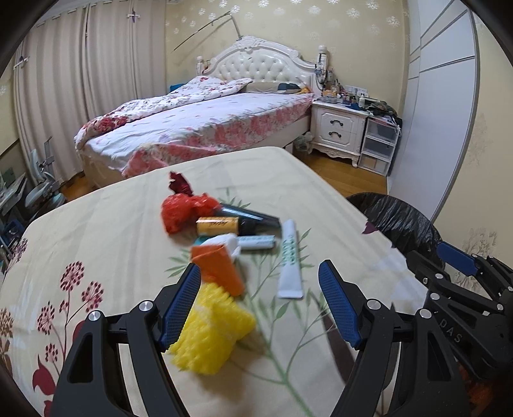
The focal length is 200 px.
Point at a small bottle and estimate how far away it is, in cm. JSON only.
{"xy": [209, 226], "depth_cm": 22.5}
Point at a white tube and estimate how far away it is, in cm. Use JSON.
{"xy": [289, 284], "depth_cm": 18.3}
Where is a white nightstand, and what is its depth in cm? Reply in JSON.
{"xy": [337, 128], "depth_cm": 159.8}
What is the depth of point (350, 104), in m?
1.53
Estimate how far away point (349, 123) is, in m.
1.51
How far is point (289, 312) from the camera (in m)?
0.17
